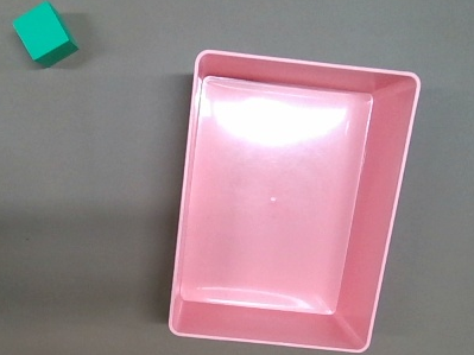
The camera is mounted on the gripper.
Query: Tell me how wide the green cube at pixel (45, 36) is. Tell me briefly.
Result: Edge to edge, the green cube at pixel (45, 36) spans 53 millimeters.
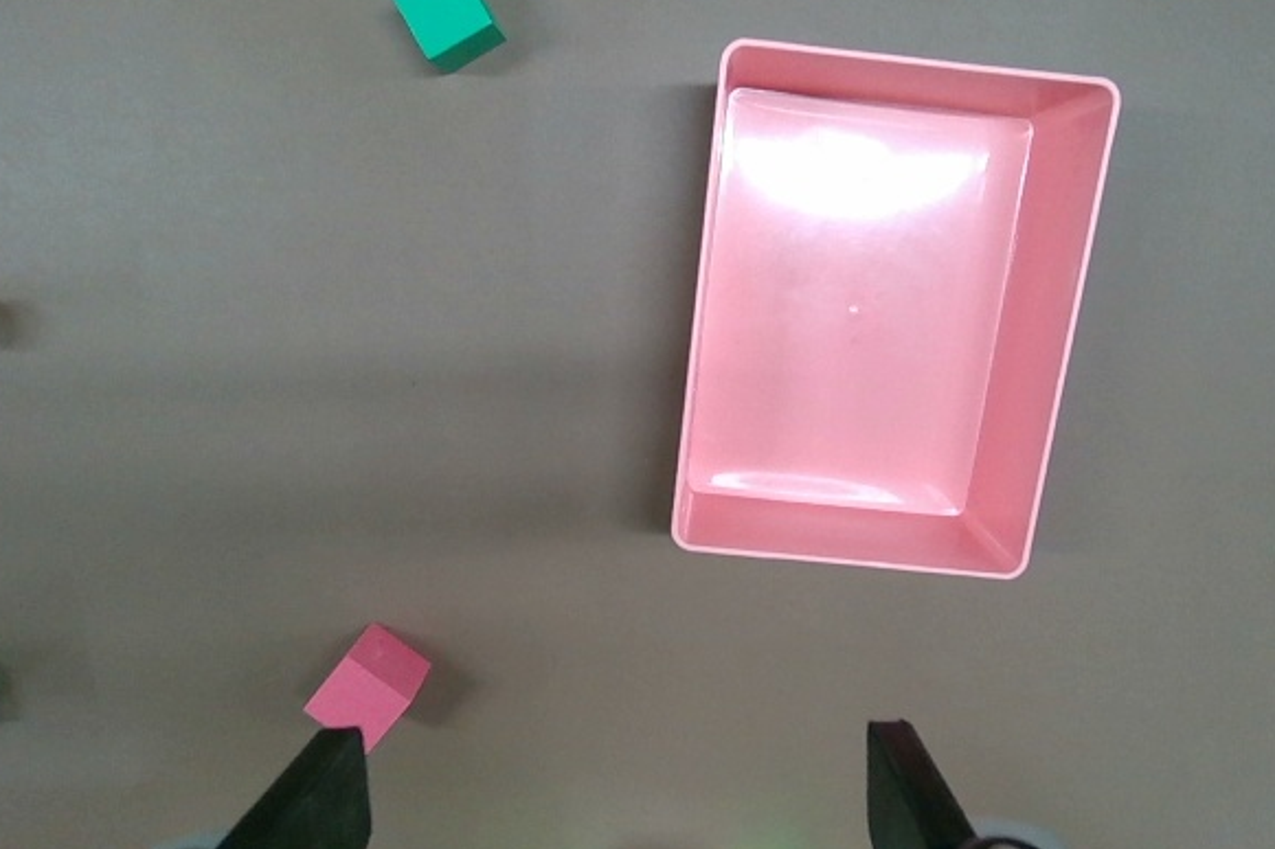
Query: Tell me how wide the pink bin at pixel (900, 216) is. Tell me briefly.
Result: Edge to edge, the pink bin at pixel (900, 216) spans 258 millimeters.
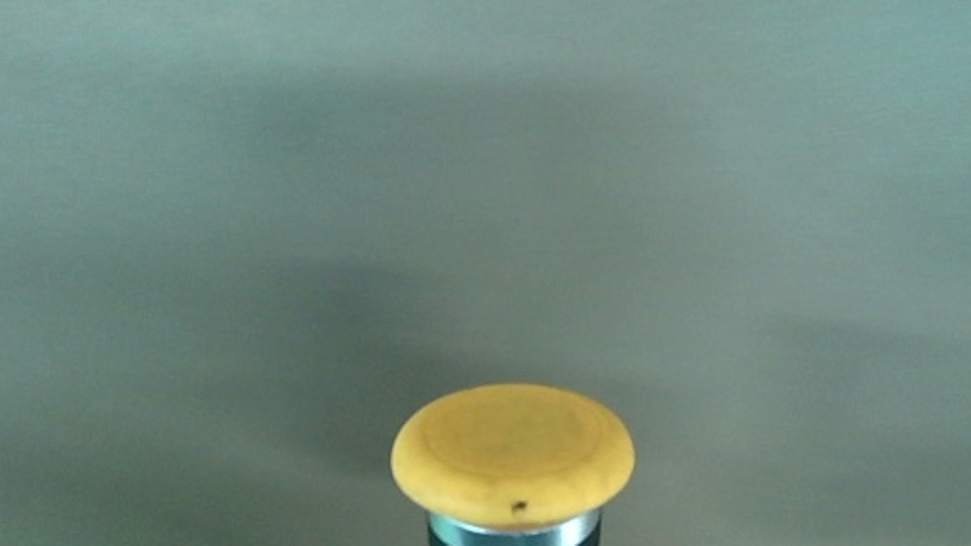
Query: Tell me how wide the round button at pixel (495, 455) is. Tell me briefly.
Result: Edge to edge, the round button at pixel (495, 455) spans 43 millimeters.
